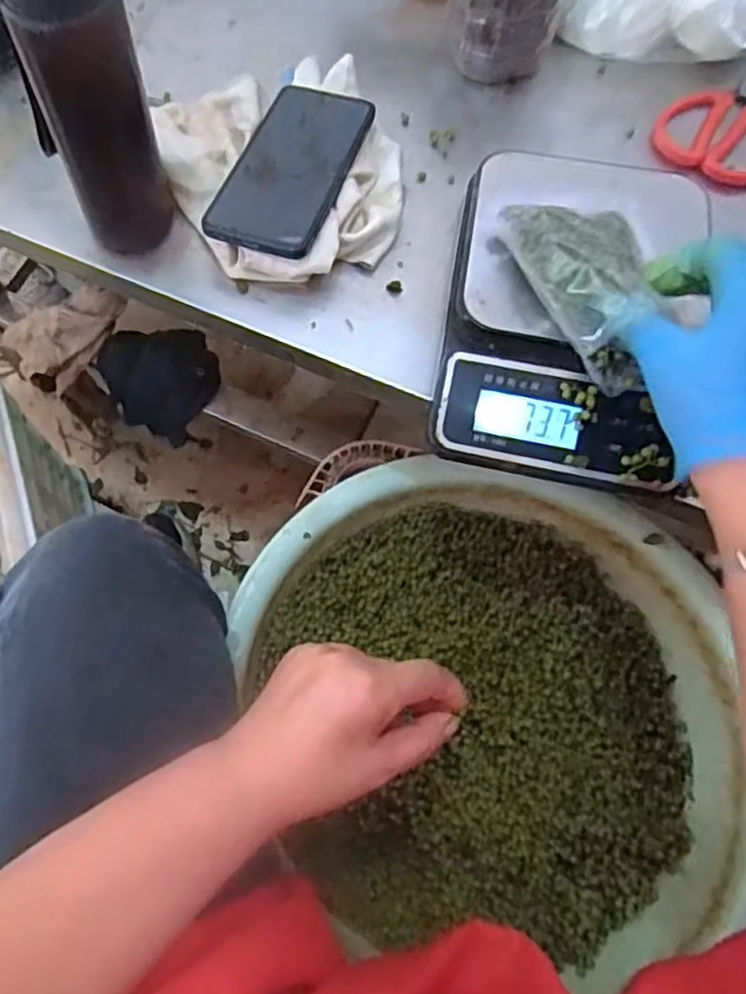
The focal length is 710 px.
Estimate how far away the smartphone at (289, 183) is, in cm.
51.2
